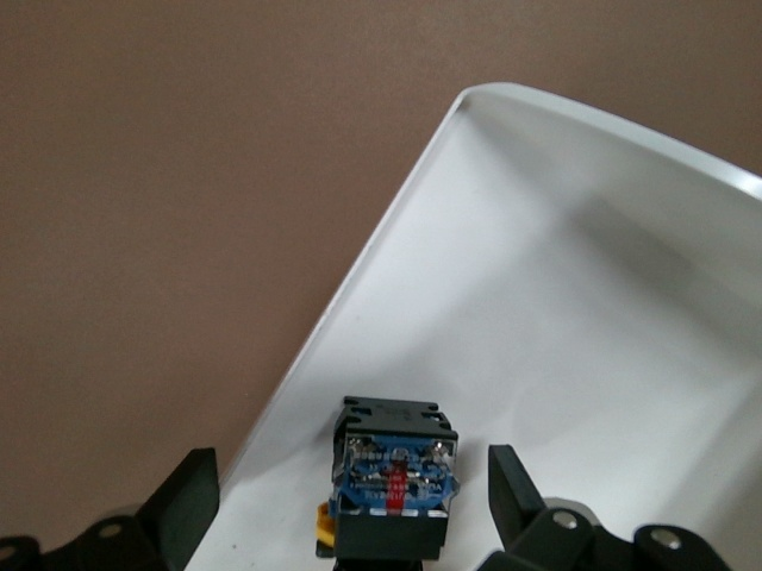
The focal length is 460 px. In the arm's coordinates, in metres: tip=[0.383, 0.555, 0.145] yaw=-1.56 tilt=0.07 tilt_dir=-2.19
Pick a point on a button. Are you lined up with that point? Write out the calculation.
Button: at (394, 466)
Where the gripper would land: (353, 454)
Gap right in the picture ≈ 0.012 m
Gap up in the picture ≈ 0.011 m, ignoring height (the point only appears below the landing spot because of the viewpoint)
Picture right, in the arm's axes = (cos(yaw), sin(yaw)) = (cos(-1.56), sin(-1.56)) = (0.011, -1.000)
Picture up, in the arm's axes = (-sin(yaw), cos(yaw)) = (1.000, 0.011)
Move = gap right × picture right + gap up × picture up = 0.012 × (0.011, -1.000) + 0.011 × (1.000, 0.011) = (0.011, -0.012) m
New position = tip + move = (0.383, 0.555) + (0.011, -0.012) = (0.394, 0.543) m
Length of the move = √(0.011² + (-0.012)²) = 0.016 m
Lined up (within 0.02 m)? 0.016 < 0.02, so yes
